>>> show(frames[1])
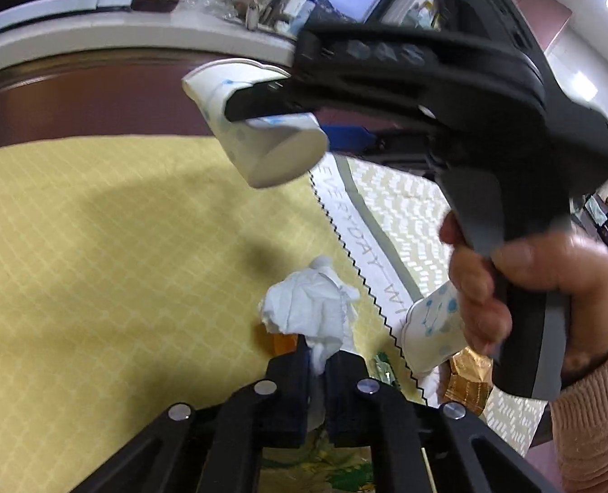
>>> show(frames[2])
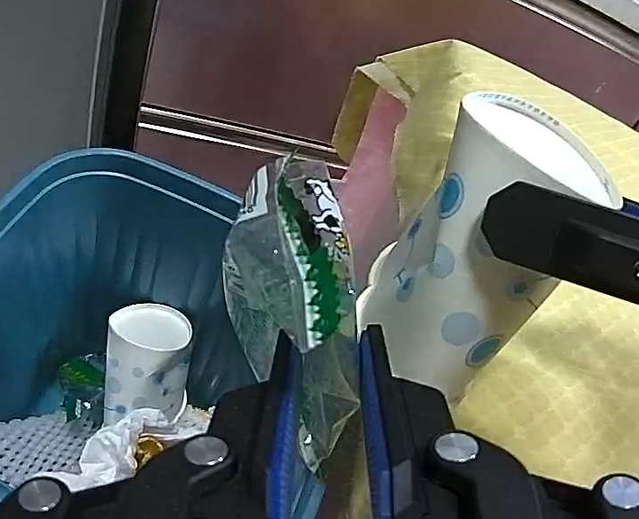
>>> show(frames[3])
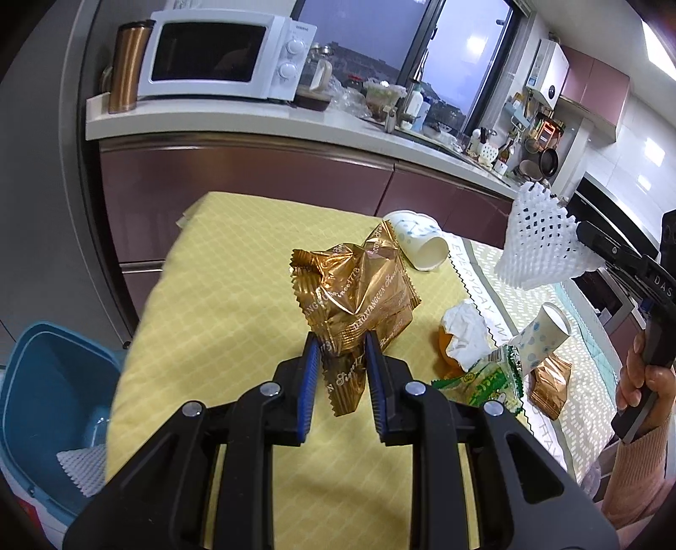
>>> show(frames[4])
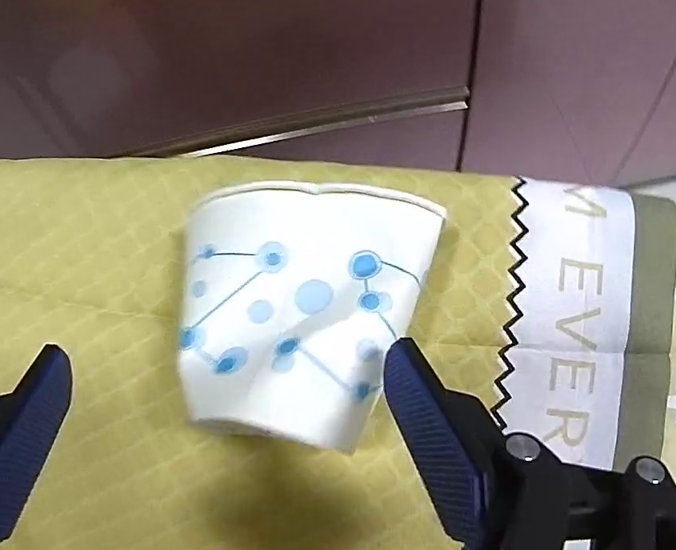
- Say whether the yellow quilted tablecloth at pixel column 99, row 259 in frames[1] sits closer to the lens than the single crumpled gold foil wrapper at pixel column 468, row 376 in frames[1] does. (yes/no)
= Yes.
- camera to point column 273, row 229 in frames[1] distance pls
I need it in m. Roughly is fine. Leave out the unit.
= 0.22
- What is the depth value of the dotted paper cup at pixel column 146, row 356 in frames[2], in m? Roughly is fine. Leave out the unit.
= 0.30
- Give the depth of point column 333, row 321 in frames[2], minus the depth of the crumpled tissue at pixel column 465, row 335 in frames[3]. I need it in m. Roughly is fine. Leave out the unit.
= -0.09
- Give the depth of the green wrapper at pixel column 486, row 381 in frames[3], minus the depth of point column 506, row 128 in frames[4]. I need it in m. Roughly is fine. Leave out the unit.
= -0.47
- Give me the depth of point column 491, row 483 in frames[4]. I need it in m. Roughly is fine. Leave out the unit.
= 0.07
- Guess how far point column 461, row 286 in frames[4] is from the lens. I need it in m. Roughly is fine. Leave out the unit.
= 0.15
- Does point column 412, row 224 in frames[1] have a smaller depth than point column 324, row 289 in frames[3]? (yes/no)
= No.
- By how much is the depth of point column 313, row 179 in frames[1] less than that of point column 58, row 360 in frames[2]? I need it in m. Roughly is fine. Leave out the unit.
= 0.06
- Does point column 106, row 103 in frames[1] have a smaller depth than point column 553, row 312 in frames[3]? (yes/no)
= No.
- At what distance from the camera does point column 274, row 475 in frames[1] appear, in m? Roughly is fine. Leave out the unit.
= 0.10
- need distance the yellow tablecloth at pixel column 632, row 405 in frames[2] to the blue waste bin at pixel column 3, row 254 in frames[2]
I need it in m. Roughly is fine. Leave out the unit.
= 0.31
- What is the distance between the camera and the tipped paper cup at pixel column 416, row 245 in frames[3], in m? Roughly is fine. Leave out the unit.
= 0.31
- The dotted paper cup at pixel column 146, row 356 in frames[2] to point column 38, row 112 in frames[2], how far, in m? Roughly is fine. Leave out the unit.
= 0.40
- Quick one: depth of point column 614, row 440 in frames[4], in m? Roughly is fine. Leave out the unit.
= 0.13
